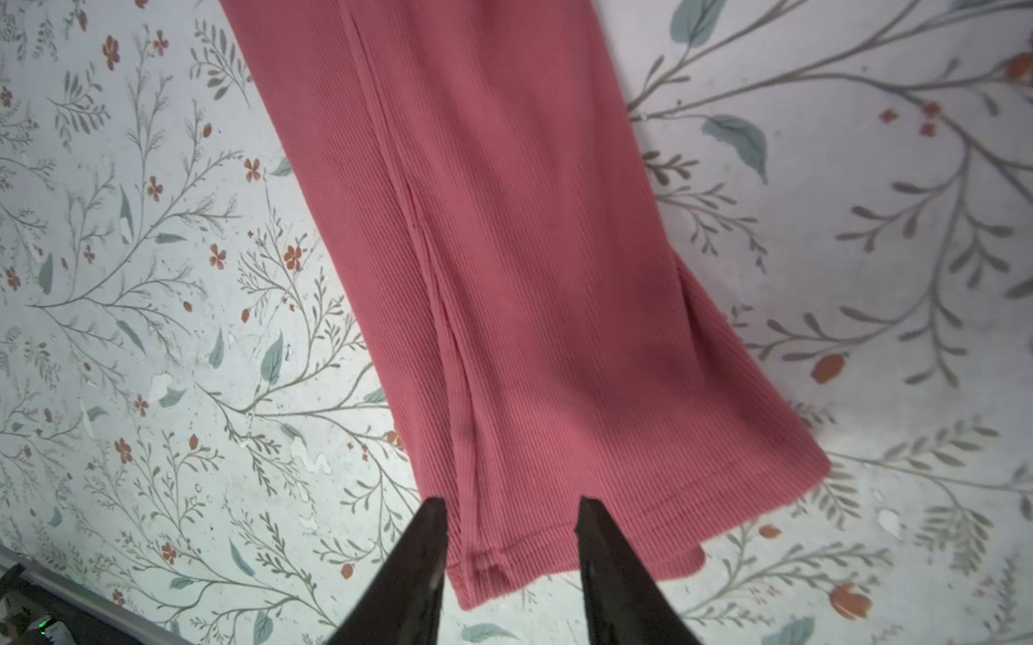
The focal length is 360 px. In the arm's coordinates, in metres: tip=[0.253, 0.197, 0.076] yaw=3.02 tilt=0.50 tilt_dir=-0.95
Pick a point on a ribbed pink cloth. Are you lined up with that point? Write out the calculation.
Ribbed pink cloth: pixel (568, 372)
Going straight down, the gripper lands at: (555, 436)
Gap right in the picture ≈ 0.005 m
Gap up in the picture ≈ 0.025 m
Picture right, in the arm's axes = (cos(yaw), sin(yaw)) = (cos(3.02), sin(3.02)) = (-0.993, 0.121)
Picture up, in the arm's axes = (-sin(yaw), cos(yaw)) = (-0.121, -0.993)
Move = gap right × picture right + gap up × picture up = 0.005 × (-0.993, 0.121) + 0.025 × (-0.121, -0.993) = (-0.008, -0.024) m
Goal = tip + move = (0.253, 0.197) + (-0.008, -0.024) = (0.245, 0.173) m
Length of the move = √((-0.008)² + (-0.024)²) = 0.025 m
Lined up (within 0.02 m)? 0.025 ≥ 0.02, so no
